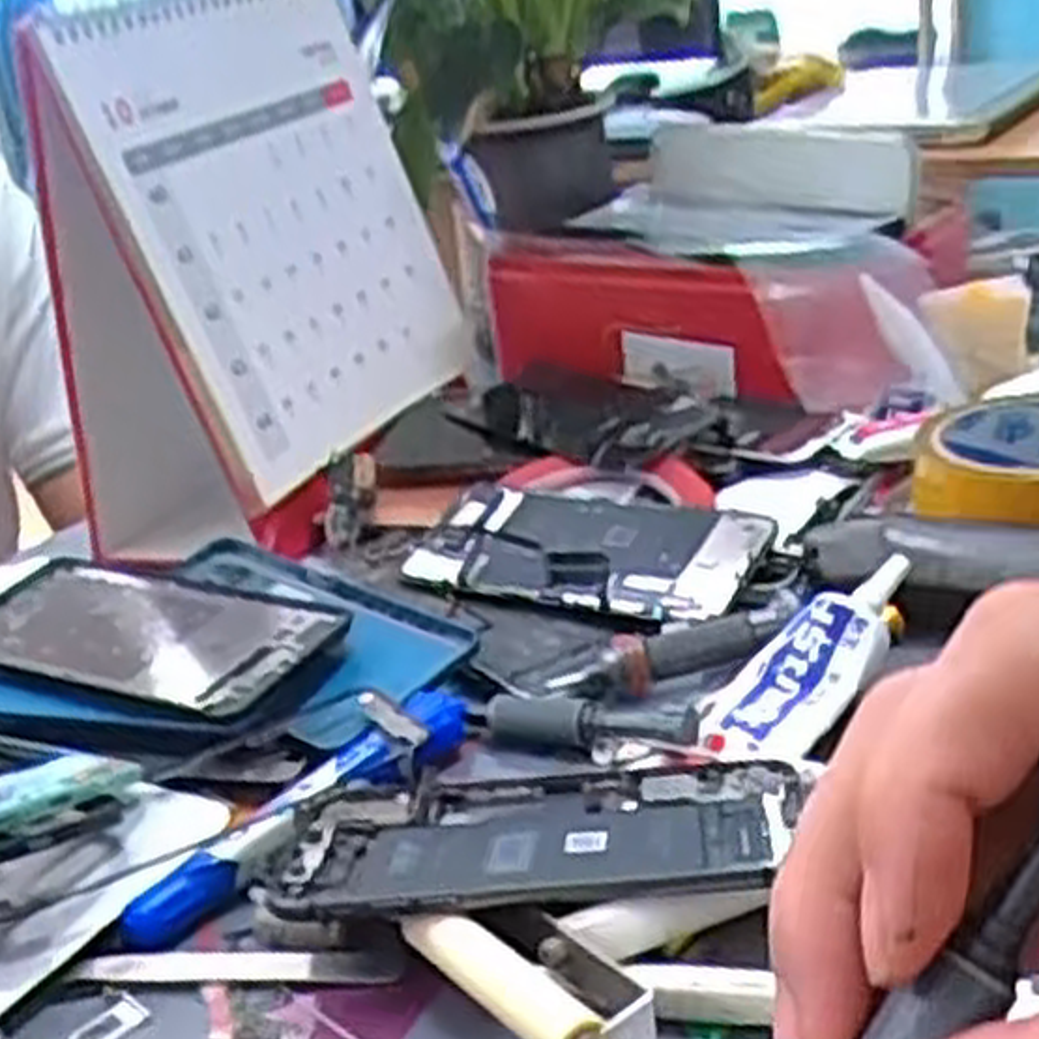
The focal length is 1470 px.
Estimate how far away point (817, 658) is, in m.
0.481
